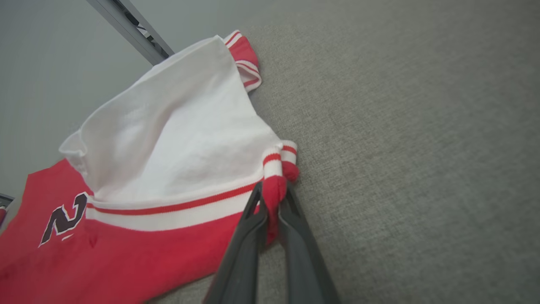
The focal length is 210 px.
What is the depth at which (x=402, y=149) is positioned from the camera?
0.097 meters

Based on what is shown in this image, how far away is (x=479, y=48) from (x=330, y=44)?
0.087 metres

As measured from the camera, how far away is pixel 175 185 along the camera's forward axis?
0.119 meters

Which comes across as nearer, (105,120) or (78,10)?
(105,120)

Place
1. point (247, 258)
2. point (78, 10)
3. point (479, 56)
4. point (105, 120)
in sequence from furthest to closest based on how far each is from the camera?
point (78, 10)
point (105, 120)
point (479, 56)
point (247, 258)

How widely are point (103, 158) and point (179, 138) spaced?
0.050 meters

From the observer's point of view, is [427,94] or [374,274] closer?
[374,274]

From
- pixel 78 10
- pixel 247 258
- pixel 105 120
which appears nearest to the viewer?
pixel 247 258

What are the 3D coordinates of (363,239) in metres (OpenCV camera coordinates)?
(0.039, 0.030, 0.087)

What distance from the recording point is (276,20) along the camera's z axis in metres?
0.218

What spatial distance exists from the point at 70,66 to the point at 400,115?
2.526ft

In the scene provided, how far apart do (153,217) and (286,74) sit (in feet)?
0.432

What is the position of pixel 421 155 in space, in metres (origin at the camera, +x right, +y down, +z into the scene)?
(0.069, -0.006, 0.093)

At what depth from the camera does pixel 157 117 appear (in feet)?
0.439

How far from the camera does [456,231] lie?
2.95 inches

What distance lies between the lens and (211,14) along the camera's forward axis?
0.505m

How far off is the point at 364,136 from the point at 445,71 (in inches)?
2.18

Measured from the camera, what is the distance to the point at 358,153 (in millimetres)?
105

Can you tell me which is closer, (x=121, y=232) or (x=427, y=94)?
(x=427, y=94)

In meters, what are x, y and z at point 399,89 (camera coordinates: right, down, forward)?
(0.071, -0.043, 0.112)

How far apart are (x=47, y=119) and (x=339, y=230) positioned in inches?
36.52

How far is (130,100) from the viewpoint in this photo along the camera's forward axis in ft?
0.409

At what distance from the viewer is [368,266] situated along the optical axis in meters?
0.082
